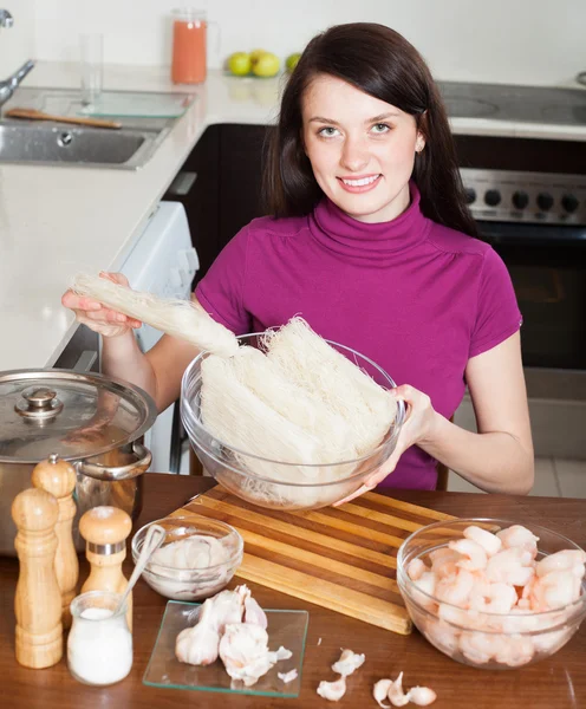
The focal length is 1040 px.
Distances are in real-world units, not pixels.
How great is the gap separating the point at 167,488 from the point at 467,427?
2.14 m

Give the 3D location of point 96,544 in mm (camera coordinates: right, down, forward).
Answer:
(-174, 168, 922)

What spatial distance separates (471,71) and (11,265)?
203cm

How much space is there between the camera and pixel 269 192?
5.84 feet

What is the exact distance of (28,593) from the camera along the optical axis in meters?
0.94

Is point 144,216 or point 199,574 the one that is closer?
point 199,574

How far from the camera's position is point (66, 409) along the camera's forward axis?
115 cm

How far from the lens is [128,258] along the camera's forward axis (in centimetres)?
206

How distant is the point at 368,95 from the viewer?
152 centimetres

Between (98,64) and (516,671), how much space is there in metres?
2.50

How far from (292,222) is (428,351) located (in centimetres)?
32

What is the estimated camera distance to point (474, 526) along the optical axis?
3.63ft

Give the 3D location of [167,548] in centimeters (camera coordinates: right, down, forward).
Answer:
(-13, 21, 110)

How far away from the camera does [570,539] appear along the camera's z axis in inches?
47.5

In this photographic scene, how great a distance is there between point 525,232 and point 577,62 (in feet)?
2.47

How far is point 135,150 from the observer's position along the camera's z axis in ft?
8.92

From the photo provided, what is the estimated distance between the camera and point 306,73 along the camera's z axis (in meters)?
1.58

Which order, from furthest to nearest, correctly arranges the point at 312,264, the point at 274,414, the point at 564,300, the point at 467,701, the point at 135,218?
the point at 564,300
the point at 135,218
the point at 312,264
the point at 274,414
the point at 467,701

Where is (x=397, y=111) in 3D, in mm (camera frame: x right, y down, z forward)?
(156, -362, 1551)

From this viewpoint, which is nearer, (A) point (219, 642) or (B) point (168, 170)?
(A) point (219, 642)

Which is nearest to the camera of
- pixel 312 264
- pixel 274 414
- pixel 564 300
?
pixel 274 414

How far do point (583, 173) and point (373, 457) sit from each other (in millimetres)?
1970

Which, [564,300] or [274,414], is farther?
[564,300]
